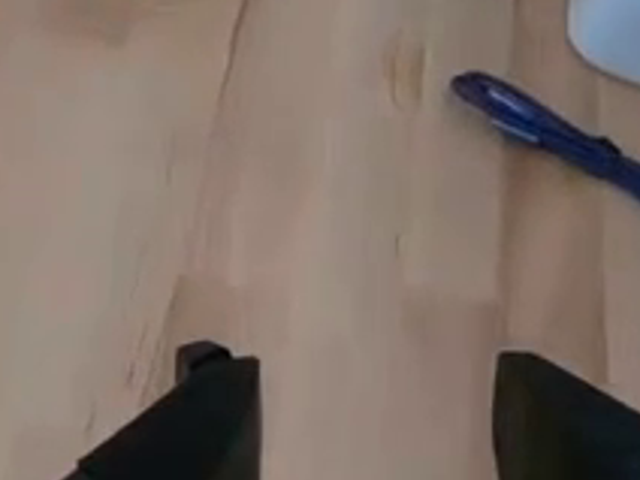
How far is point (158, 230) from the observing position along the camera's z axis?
0.40m

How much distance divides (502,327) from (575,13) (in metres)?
0.18

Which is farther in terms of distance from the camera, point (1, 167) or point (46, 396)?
point (1, 167)

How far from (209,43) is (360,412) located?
0.18 metres

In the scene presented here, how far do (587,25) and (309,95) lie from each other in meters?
0.15

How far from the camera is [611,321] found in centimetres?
43.5

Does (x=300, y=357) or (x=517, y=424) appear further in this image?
(x=300, y=357)

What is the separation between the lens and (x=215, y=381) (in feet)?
0.31

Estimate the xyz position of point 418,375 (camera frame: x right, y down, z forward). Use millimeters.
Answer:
(40, 55, 399)

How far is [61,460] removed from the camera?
34.7 cm

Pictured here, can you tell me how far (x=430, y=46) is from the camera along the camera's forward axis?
1.598ft

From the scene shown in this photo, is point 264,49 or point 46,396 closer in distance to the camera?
point 46,396

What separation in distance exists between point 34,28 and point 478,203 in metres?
0.21

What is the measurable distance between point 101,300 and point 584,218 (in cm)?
22.6

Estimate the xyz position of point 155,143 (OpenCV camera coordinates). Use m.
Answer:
(-0.071, -0.042, 0.421)

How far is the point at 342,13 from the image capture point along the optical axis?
1.588ft

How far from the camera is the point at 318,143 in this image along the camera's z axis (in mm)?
442

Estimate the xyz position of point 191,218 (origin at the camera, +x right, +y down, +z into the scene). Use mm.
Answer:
(-53, -9, 407)

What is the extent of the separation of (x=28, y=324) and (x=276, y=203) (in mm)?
116

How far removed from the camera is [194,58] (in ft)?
1.47

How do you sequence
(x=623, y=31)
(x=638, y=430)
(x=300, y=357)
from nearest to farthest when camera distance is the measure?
1. (x=638, y=430)
2. (x=300, y=357)
3. (x=623, y=31)

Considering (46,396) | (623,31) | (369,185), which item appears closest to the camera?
(46,396)

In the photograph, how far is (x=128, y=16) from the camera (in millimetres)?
450
